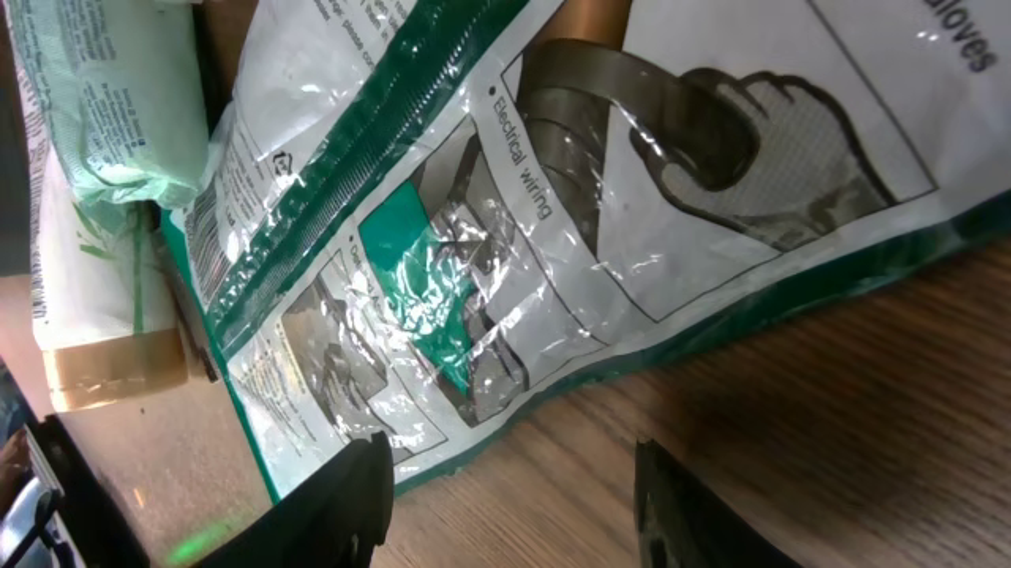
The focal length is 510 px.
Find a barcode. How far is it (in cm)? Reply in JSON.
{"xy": [209, 259], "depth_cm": 16.4}
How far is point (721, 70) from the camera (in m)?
0.065
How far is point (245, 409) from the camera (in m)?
0.179
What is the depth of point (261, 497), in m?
0.221
